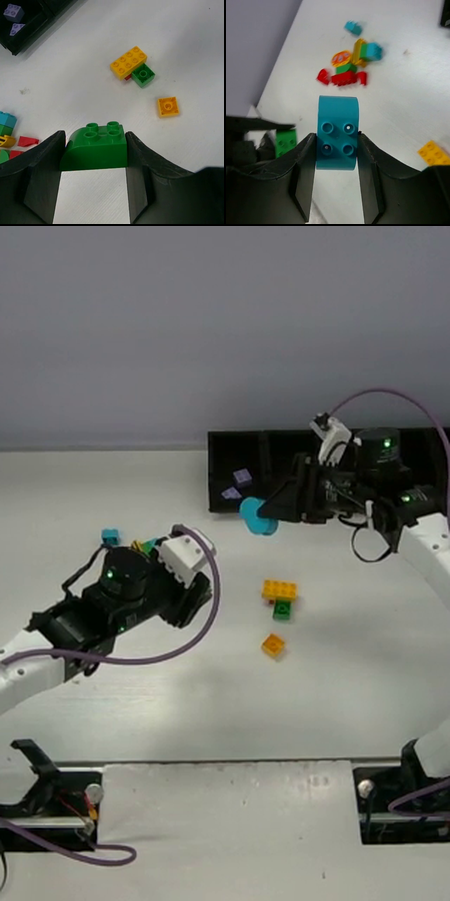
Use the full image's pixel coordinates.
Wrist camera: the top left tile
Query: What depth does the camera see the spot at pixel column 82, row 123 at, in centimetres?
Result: 34.2 centimetres
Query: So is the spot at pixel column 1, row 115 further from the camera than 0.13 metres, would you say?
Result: yes
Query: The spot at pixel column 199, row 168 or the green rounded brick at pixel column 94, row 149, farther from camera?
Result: the spot at pixel column 199, row 168
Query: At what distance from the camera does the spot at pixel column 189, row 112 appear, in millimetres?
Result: 341 millimetres
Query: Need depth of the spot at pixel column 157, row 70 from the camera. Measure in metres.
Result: 0.368 metres
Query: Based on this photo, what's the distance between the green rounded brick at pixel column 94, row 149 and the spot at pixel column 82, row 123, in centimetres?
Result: 23.0 centimetres
